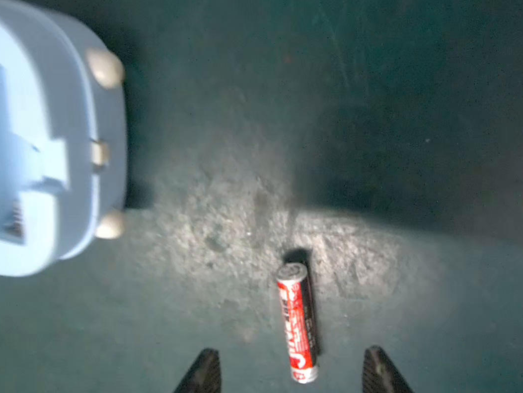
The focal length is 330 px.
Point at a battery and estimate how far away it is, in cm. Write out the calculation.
Pixel: (296, 323)
Edges: (290, 263), (309, 382)
Size in pixels = sqrt((309 - 290)^2 + (382 - 263)^2) = 121 px
True size ≈ 5.1 cm
Distance = focal length * true size / size in pixels = 330 * 5.1 / 121 = 13.9 cm
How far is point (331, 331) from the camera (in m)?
0.154
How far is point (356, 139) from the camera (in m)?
0.130
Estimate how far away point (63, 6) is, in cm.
13.5
